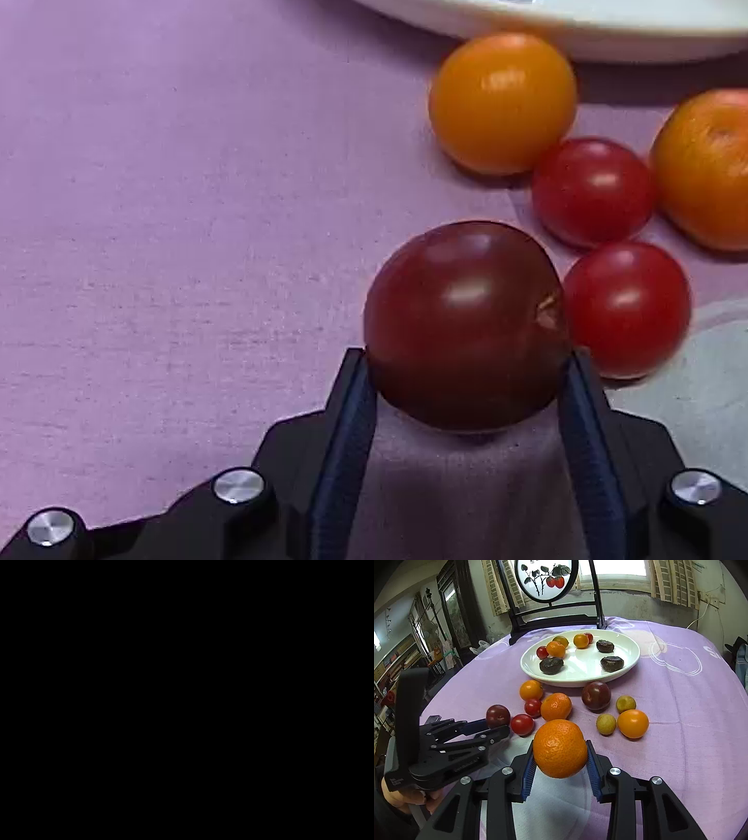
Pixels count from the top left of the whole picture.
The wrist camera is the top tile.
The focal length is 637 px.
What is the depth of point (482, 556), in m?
0.114
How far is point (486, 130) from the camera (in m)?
0.154
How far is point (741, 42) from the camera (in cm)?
17.7
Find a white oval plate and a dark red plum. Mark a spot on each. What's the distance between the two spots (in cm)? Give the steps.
White oval plate: pixel (579, 18), depth ≈ 16.3 cm
Dark red plum: pixel (465, 322), depth ≈ 10.2 cm
Gap in the image plane ≈ 7.6 cm
Depth gap = 16.3 - 10.2 = 6.1 cm
Total distance = sqrt(gap in the image plane^2 + depth gap^2) = sqrt(7.6^2 + 6.1^2) = 9.7 cm
